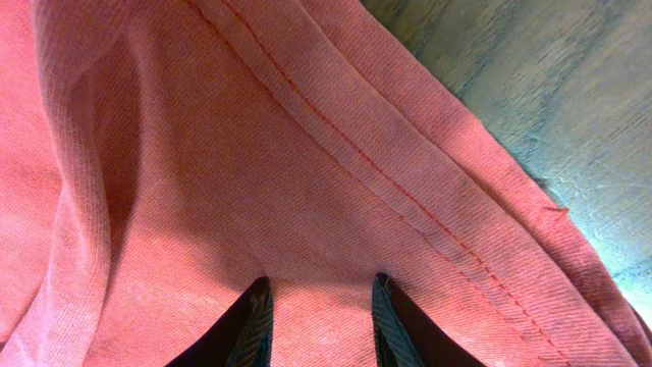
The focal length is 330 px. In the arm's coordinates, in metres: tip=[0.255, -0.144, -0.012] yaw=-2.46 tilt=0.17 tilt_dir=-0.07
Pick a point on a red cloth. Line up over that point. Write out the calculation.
Red cloth: at (270, 153)
Spot straight below the gripper: (322, 303)
Gap right in the image ≈ -0.014 m
Gap up in the image ≈ 0.043 m
Image right, in the arm's axes = (cos(yaw), sin(yaw)) = (cos(-2.46), sin(-2.46)) = (-0.777, -0.630)
Image up, in the arm's axes = (-sin(yaw), cos(yaw)) = (0.630, -0.777)
Move = gap right × image right + gap up × image up = -0.014 × (-0.777, -0.630) + 0.043 × (0.630, -0.777) = (0.038, -0.025) m
Target = tip + move = (0.255, -0.144) + (0.038, -0.025) = (0.293, -0.169) m
Distance to move = √(0.038² + (-0.025)²) = 0.045 m
Lined up before moving (within 0.02 m)? 0.045 ≥ 0.02, so no
